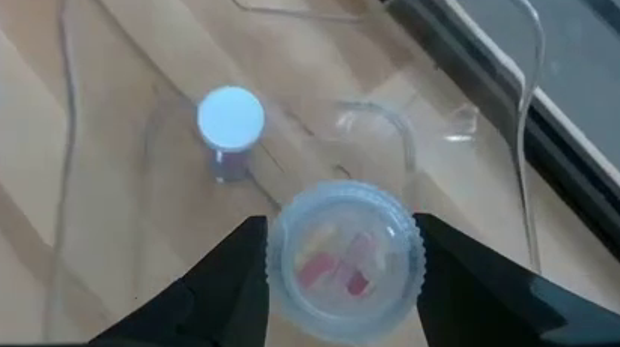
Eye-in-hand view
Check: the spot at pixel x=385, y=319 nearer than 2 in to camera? no
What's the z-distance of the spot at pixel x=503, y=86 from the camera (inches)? 10.9 in
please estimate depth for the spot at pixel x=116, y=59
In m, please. 0.250 m
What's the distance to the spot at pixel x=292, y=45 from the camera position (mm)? 265 mm
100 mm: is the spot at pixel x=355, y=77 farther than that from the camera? yes
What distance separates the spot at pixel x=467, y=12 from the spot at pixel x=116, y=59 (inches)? 7.8 in
